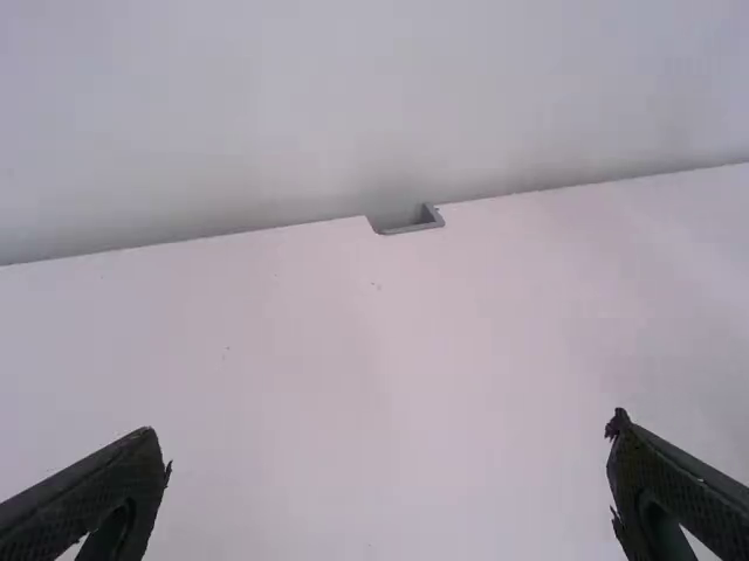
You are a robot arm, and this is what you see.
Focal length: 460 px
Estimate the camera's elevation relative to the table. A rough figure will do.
241 millimetres.

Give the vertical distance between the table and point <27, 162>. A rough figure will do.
60 millimetres.

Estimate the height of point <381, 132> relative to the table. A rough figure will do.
63 millimetres.

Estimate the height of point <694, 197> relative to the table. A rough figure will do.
0 millimetres.

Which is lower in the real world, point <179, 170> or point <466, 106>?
Point <179, 170>.

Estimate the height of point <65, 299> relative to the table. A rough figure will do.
0 millimetres.

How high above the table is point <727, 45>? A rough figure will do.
134 millimetres.

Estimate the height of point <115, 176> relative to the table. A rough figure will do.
44 millimetres.

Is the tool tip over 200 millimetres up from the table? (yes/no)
No.

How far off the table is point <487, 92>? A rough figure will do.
95 millimetres.

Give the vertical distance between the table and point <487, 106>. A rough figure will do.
82 millimetres.

